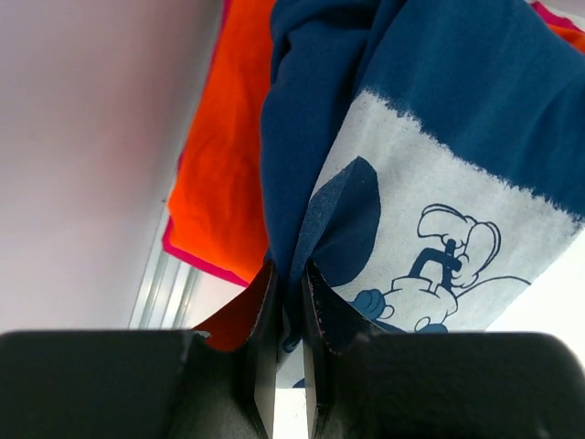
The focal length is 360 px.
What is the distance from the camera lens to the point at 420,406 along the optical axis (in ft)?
0.097

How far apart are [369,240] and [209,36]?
214 mm

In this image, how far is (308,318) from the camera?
0.088 meters

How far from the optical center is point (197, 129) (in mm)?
193

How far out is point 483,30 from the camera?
5.23 inches

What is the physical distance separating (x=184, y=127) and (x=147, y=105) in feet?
0.147

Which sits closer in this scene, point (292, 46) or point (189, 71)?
point (292, 46)

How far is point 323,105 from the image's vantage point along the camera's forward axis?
13.9 cm

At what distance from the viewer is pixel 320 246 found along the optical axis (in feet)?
0.474

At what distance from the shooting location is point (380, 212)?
14.8cm

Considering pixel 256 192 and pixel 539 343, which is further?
pixel 256 192

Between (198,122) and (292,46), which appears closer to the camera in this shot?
(292,46)

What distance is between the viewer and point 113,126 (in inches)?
8.73

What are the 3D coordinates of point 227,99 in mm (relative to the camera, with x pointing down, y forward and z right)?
(-68, 192, -36)

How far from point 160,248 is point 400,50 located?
25.2cm

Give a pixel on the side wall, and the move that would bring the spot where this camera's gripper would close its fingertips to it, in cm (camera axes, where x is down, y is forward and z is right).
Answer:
(92, 137), offset (-6.8, 5.9, -11.6)

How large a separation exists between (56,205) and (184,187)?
0.078 metres

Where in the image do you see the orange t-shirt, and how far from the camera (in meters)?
[229, 155], 0.192 meters

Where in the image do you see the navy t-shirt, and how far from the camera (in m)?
(439, 110), 0.139 m

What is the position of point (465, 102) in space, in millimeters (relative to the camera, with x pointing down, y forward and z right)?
(-48, 140, 67)
